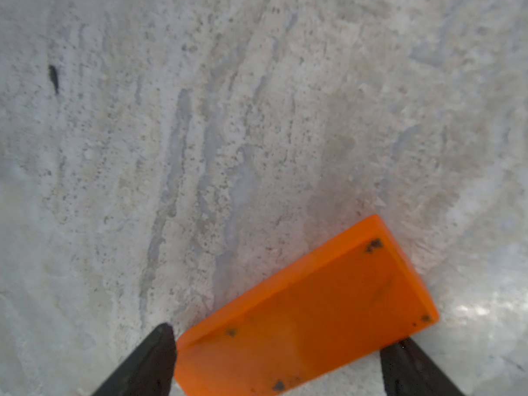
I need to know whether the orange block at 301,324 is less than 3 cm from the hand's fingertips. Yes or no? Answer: Yes
